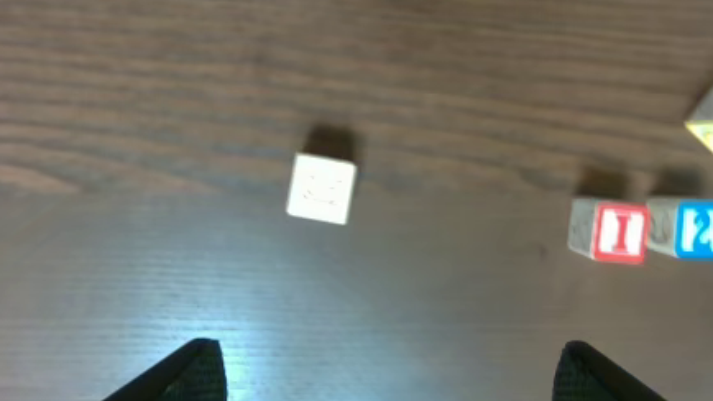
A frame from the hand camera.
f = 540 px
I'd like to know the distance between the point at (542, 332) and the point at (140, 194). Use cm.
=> 24.0
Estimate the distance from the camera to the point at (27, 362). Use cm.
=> 30.0
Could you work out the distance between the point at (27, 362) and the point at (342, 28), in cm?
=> 24.8
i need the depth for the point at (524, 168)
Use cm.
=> 29.9
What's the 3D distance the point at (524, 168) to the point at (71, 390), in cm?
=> 27.9
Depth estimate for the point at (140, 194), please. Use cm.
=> 29.2
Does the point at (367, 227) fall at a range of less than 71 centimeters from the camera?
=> Yes
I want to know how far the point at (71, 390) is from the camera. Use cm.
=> 30.2
